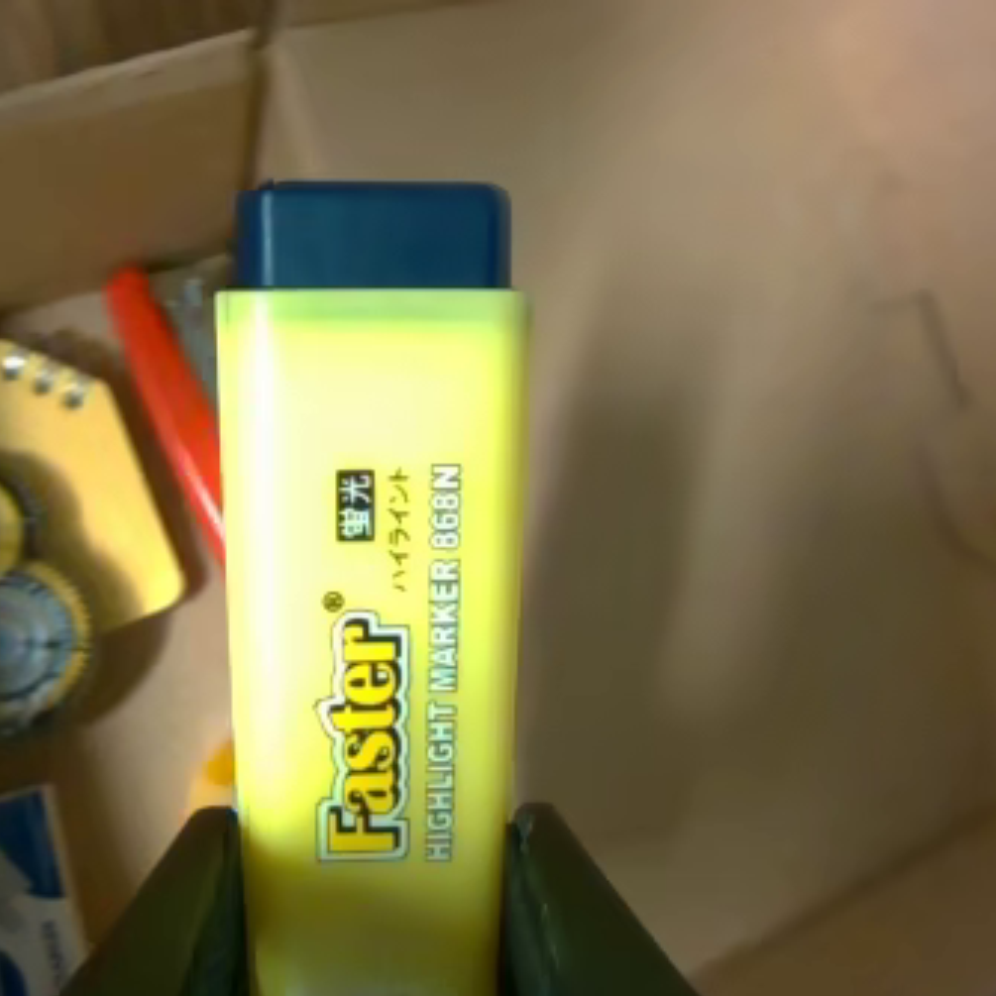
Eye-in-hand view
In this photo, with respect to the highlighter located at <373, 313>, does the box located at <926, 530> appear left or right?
Right
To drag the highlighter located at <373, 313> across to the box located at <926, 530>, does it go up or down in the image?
Down
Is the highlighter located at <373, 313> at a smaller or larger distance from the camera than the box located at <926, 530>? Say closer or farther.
Closer
